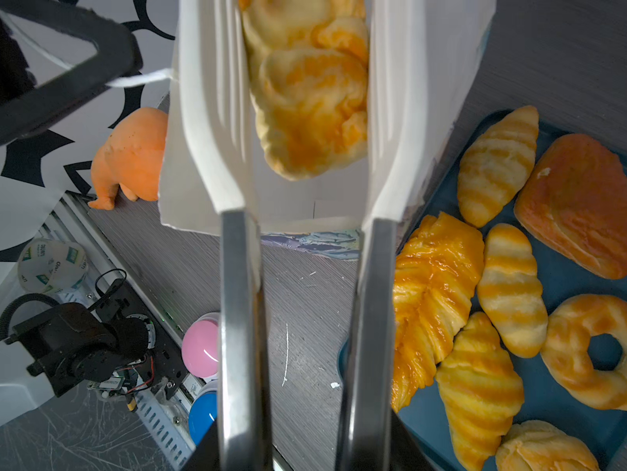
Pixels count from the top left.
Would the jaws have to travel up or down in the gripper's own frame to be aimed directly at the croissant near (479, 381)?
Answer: down
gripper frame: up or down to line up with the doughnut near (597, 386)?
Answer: down
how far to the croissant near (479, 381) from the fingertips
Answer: 25.3 cm
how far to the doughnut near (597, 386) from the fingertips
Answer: 33.6 cm
